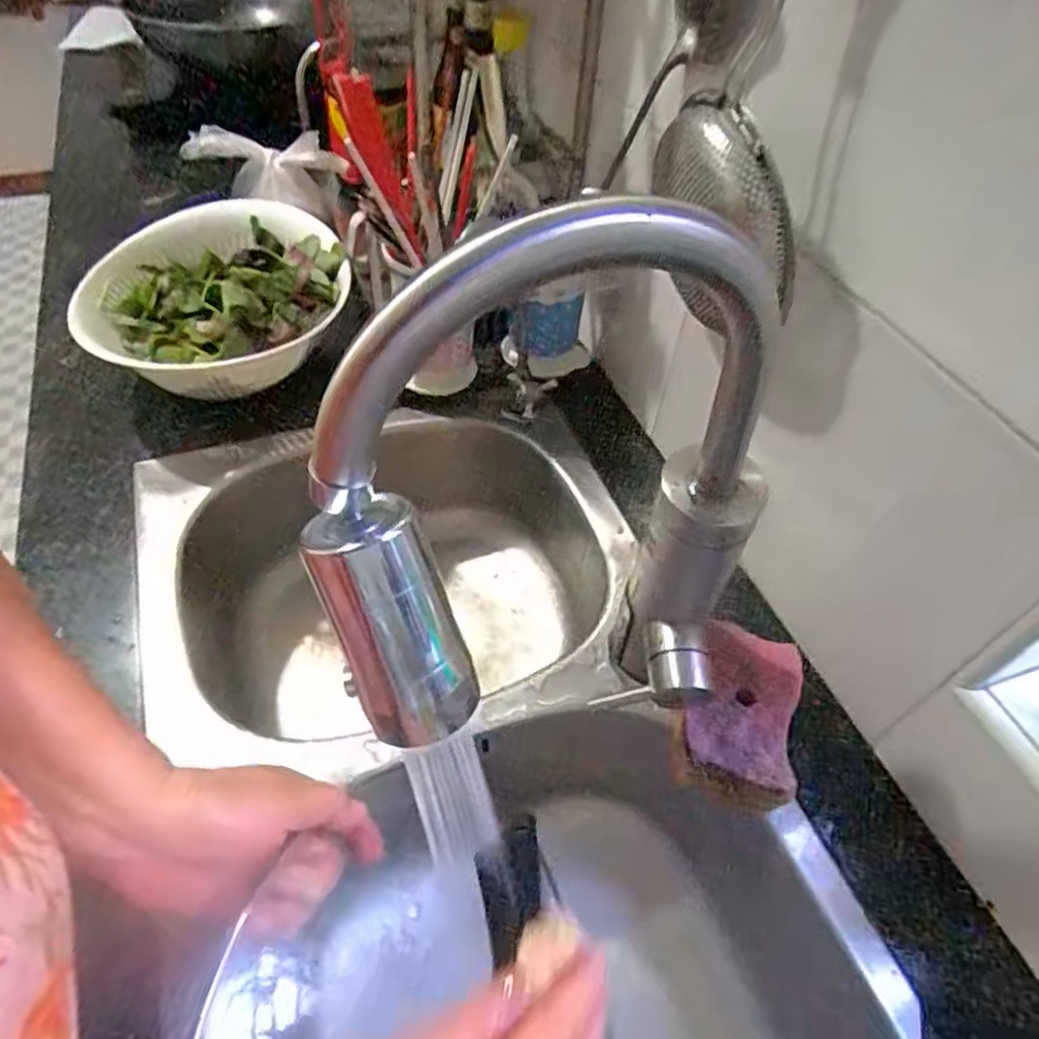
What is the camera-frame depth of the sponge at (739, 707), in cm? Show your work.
Edges: (738, 625), (738, 807)
True span across the line of sight ≈ 12.5 cm
Span in the image = 807 - 625 = 182 px
Focal length ≈ 680 px
Depth = focal length × true span / span in the image = 680 × 12.5 / 182 = 46.7 cm
